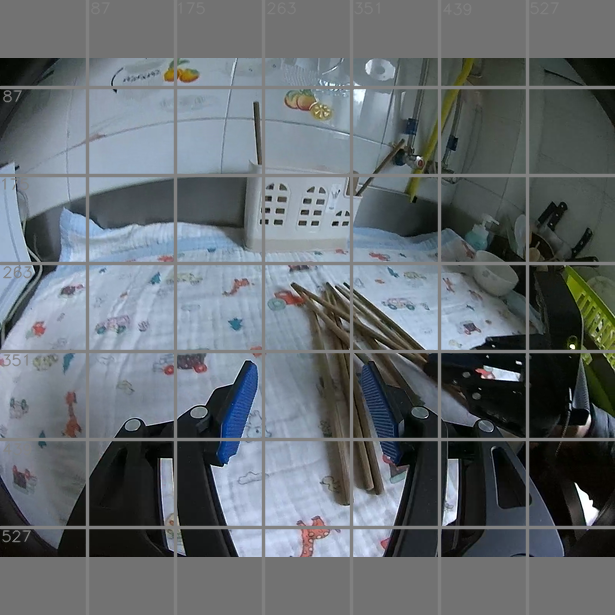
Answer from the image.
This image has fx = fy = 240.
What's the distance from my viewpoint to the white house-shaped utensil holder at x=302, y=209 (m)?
Roughly 0.343 metres.
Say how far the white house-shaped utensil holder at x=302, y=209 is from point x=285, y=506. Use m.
Roughly 0.363 metres.
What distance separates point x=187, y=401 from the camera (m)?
Roughly 0.165 metres.
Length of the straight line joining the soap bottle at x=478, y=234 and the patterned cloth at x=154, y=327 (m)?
Roughly 0.685 metres.
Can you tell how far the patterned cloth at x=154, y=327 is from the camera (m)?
Roughly 0.215 metres.
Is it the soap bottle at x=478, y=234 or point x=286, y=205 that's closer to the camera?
Point x=286, y=205.
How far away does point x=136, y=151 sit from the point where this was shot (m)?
Roughly 0.259 metres.
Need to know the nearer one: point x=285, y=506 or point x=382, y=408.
Point x=382, y=408.
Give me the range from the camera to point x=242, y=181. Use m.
Roughly 0.369 metres.
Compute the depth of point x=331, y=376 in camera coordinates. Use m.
Roughly 0.214 metres.
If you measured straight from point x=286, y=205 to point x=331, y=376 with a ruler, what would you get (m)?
Roughly 0.251 metres.
